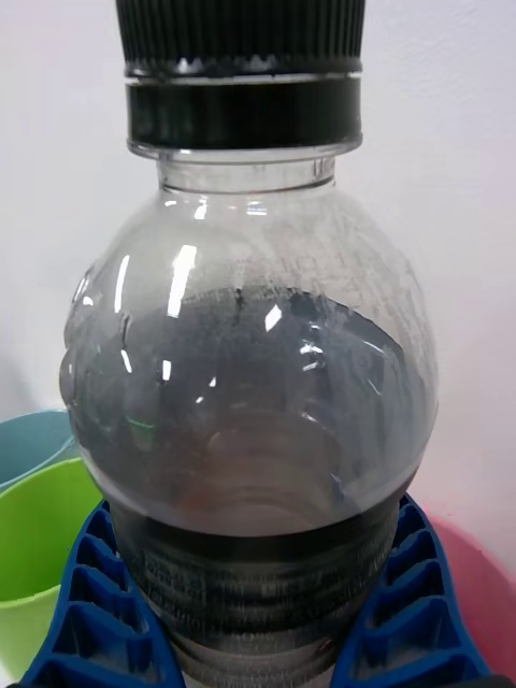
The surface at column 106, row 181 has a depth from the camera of 44 cm.
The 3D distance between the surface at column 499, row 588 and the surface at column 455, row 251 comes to 20 cm.
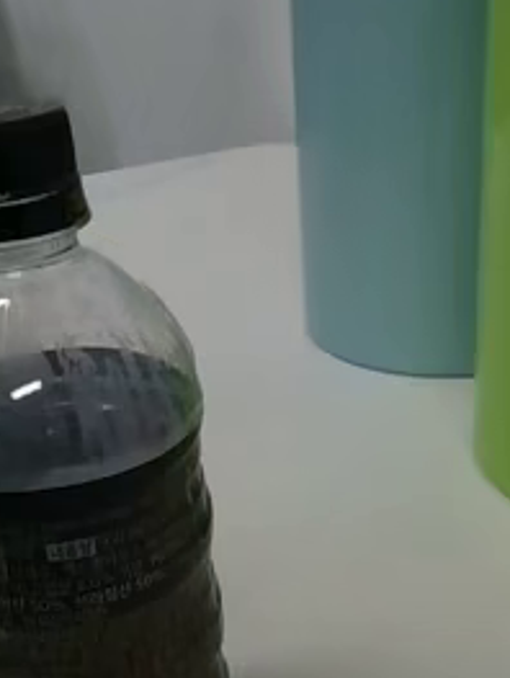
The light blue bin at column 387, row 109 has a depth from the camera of 47 cm.
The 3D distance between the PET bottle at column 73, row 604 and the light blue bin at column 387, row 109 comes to 33 cm.
